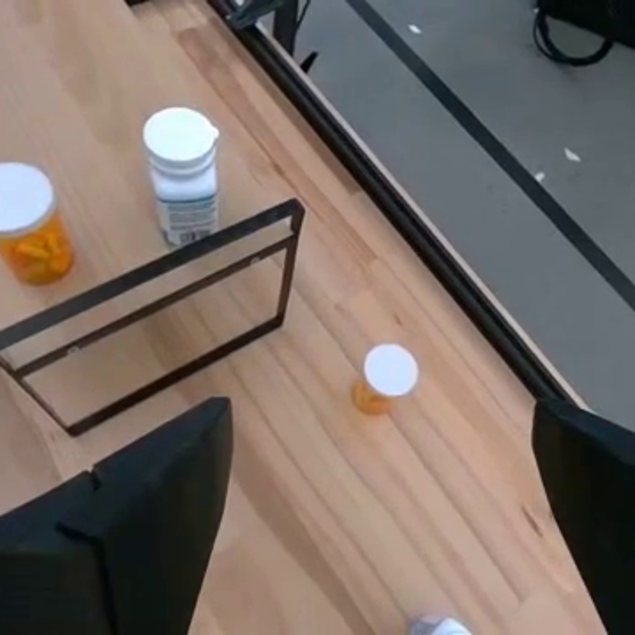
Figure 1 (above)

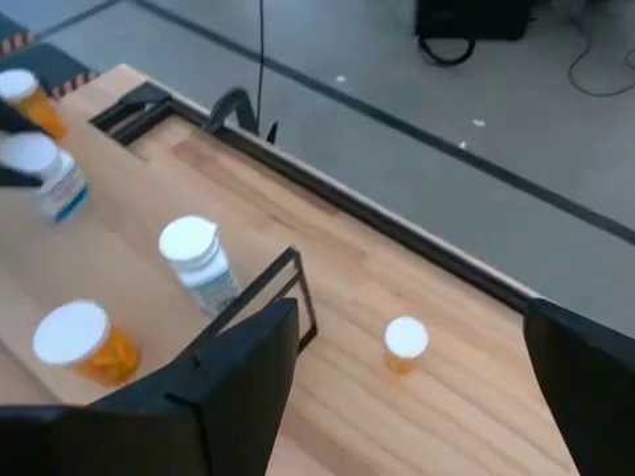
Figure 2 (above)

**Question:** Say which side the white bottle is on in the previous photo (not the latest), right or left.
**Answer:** left

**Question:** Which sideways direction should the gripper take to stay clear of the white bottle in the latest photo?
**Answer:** right

